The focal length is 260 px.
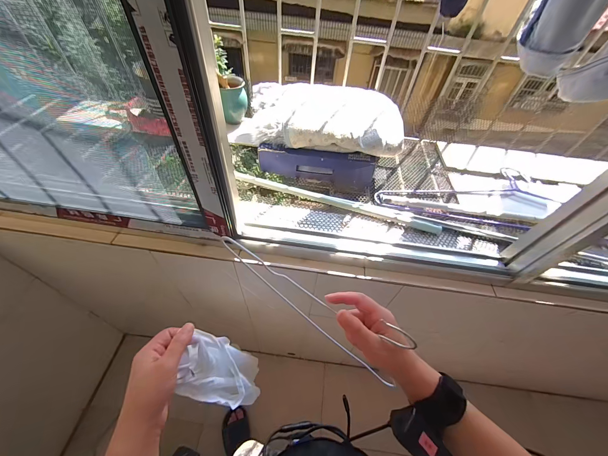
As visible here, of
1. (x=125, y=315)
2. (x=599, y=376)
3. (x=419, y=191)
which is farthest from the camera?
(x=599, y=376)

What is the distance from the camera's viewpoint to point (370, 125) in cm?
75.2

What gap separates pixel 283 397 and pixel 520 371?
4.724 ft

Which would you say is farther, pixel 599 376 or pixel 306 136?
pixel 599 376

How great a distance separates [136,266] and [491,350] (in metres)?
2.050

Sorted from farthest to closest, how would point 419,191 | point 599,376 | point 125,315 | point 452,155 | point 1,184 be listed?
1. point 599,376
2. point 125,315
3. point 452,155
4. point 419,191
5. point 1,184

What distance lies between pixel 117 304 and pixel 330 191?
1000mm

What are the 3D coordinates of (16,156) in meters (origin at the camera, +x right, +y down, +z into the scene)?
(-0.515, -0.129, 0.460)

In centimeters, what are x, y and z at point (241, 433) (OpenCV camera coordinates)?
(-24.7, 81.8, 102.2)

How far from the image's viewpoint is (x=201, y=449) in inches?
40.82

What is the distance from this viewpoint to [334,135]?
2.376 feet

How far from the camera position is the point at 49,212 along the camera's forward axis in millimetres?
568

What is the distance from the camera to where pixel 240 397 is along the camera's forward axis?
0.495 metres

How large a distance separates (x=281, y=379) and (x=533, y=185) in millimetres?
1281

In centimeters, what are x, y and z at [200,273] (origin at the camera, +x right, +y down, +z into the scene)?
(-48.5, 21.3, 120.4)

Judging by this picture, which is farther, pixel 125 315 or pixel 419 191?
pixel 125 315

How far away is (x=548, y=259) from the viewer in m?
0.516

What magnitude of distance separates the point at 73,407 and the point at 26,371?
0.262m

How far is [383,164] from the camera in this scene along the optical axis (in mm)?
895

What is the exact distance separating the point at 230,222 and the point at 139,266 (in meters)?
0.779

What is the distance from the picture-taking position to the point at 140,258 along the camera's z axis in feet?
3.540

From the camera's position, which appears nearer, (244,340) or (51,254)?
(51,254)

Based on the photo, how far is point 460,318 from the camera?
5.636ft
